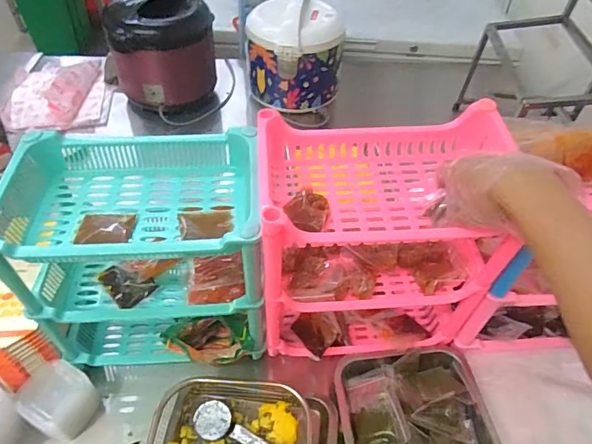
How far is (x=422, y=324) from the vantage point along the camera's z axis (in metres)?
0.761

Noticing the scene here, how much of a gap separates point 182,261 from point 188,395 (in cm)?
20.0

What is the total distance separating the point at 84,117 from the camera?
44.80 inches

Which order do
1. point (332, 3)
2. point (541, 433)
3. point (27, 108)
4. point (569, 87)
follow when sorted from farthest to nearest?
point (332, 3) → point (569, 87) → point (27, 108) → point (541, 433)

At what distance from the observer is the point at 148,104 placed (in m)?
1.140

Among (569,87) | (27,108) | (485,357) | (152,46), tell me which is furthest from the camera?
(569,87)

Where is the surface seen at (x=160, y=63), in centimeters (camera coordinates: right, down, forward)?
(-33.7, -39.3, 108.2)

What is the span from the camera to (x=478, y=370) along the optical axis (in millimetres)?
716

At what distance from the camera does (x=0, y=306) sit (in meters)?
0.637

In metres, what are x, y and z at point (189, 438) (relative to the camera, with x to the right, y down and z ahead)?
(-0.153, 0.310, 0.623)

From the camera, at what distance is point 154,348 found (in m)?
0.724

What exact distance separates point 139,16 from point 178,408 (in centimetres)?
84.4

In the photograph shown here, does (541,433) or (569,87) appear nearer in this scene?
(541,433)

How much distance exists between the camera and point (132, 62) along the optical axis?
1069mm

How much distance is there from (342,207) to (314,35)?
67.1 centimetres

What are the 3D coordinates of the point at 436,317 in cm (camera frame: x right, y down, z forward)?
(24.0, 16.4, 74.5)

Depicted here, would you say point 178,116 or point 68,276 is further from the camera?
point 178,116

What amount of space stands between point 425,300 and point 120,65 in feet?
3.079

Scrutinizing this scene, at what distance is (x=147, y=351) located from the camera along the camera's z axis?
714mm

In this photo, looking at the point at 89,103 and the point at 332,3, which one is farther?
the point at 332,3

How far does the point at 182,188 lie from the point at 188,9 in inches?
26.73

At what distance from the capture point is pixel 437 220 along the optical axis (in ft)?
1.666

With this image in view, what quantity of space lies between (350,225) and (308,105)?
2.352 ft
